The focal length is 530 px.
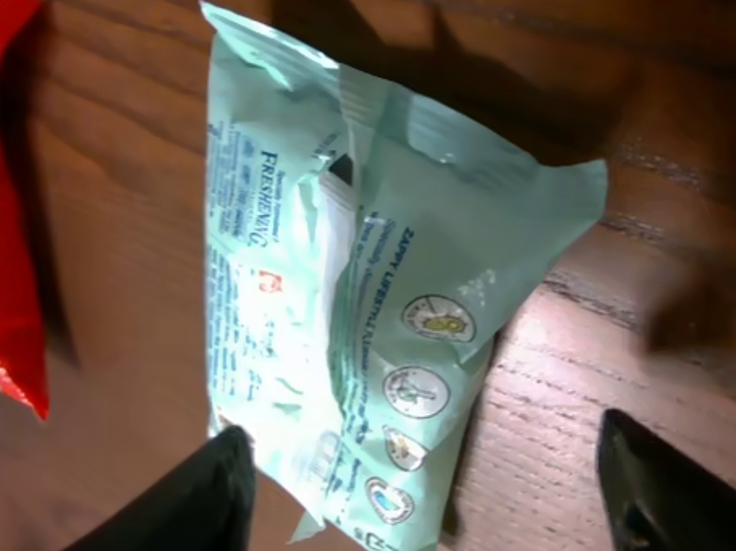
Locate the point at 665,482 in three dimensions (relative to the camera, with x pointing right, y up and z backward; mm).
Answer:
(40, -28, -66)

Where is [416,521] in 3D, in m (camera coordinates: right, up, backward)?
(0.012, -0.058, -0.122)

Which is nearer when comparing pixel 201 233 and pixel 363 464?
pixel 363 464

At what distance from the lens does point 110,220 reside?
0.176m

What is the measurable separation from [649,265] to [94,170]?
0.160 m

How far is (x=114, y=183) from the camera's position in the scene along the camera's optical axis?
0.548ft

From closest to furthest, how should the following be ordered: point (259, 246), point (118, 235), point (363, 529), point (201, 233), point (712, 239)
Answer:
point (712, 239)
point (259, 246)
point (363, 529)
point (201, 233)
point (118, 235)

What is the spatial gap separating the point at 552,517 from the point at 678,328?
0.204 feet

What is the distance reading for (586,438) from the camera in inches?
4.53

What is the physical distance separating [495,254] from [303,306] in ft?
0.144

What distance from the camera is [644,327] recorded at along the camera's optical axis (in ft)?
0.325

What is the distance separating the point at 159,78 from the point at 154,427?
13.6 cm

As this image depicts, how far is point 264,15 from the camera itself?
11.7 centimetres

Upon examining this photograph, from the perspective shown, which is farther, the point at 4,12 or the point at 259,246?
the point at 4,12

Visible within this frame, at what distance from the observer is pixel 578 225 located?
7.9cm

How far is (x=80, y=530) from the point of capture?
29.9 centimetres

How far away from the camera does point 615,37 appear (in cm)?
8.4

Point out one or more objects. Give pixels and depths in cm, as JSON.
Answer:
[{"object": "pack", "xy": [371, 307], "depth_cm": 9.2}]
